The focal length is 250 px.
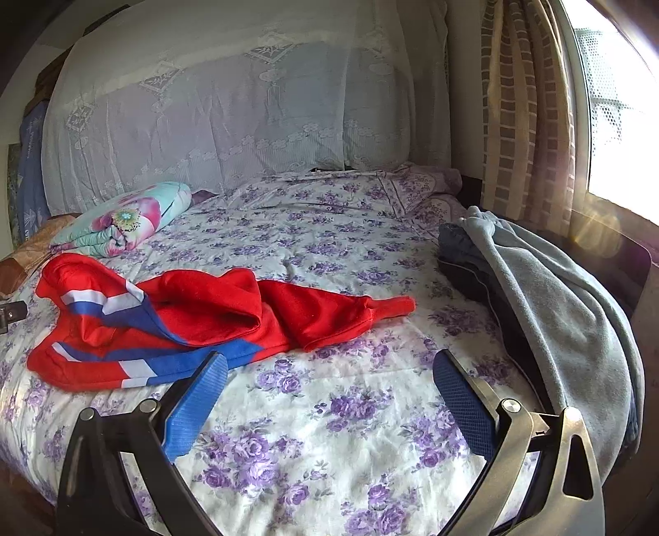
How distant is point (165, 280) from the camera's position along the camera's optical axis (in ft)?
0.91

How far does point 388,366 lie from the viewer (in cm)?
24.5

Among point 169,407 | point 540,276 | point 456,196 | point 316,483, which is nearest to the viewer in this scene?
point 169,407

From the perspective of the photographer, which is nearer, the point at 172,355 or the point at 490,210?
the point at 172,355

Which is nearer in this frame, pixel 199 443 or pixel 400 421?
pixel 199 443

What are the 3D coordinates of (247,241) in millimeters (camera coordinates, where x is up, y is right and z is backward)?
(92, -197, -572)

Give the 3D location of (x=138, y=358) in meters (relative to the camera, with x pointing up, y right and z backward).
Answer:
(-0.080, -0.198, -0.197)

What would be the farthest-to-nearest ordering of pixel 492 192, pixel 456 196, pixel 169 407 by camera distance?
pixel 456 196
pixel 492 192
pixel 169 407

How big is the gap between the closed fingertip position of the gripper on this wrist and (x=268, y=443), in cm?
10.6

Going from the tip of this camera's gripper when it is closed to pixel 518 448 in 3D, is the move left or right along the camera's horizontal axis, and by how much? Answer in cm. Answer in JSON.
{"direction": "right", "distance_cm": 5.0}

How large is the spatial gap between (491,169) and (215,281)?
709 millimetres

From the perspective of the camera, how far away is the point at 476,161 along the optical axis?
76.4 cm

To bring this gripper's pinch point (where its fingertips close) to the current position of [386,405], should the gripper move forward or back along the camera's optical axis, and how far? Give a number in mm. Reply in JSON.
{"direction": "forward", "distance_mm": 71}

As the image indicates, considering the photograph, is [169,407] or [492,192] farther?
[492,192]

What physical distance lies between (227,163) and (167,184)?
0.24 meters

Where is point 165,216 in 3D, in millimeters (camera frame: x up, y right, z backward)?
(203, -521, -657)

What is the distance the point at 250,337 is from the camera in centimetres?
25.4

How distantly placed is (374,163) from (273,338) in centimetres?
77.2

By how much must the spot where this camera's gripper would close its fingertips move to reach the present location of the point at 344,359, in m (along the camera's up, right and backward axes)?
(-0.045, 0.013, -0.125)

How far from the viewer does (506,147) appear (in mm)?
482

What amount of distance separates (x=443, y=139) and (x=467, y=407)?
104.2cm

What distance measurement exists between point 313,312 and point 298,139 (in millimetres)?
700

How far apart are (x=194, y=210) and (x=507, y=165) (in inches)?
39.64

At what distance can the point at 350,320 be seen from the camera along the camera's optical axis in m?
0.28

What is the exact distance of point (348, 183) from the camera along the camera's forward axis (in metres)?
0.79

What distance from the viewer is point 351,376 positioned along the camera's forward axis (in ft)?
0.77

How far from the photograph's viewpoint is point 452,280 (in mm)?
403
